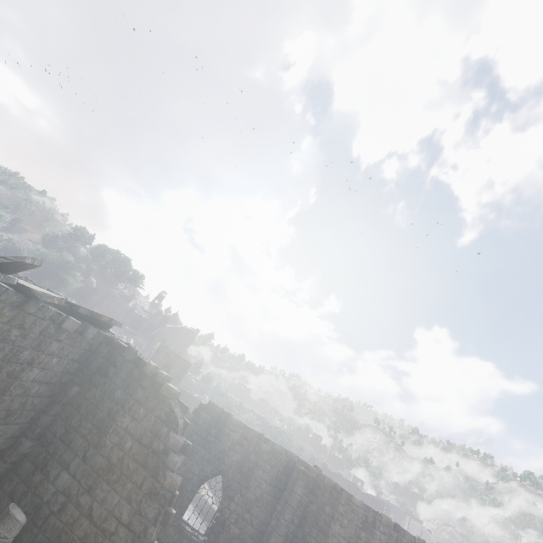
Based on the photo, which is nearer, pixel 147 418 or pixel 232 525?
pixel 147 418

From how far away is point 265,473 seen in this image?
53.1 feet

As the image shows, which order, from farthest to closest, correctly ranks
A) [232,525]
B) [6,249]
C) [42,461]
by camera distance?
[6,249] → [232,525] → [42,461]

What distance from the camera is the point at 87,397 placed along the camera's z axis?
30.9 feet

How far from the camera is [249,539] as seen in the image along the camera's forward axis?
1477cm

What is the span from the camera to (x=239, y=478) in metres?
16.0

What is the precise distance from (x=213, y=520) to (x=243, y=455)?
11.2 feet

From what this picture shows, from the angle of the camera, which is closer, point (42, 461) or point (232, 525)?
point (42, 461)

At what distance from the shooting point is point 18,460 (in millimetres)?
8391

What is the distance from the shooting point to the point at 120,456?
336 inches

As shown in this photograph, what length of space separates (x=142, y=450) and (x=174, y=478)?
1.36 meters

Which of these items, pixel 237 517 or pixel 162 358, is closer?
pixel 237 517

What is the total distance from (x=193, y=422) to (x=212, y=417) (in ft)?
4.15

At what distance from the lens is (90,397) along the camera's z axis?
941 cm

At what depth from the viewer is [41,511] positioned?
7.81 m

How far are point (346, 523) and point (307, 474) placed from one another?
10.7 feet

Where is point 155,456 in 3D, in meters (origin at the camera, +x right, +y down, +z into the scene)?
(-3.65, 5.84, 8.55)

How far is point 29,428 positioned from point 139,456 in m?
3.60

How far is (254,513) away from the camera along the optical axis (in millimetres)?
15289

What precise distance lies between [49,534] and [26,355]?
505 centimetres

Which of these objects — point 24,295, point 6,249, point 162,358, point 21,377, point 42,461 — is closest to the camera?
point 24,295

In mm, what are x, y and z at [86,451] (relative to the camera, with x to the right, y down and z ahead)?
(-5863, 5702, 8586)

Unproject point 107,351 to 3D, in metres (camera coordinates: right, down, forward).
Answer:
(-6.03, 2.95, 9.98)
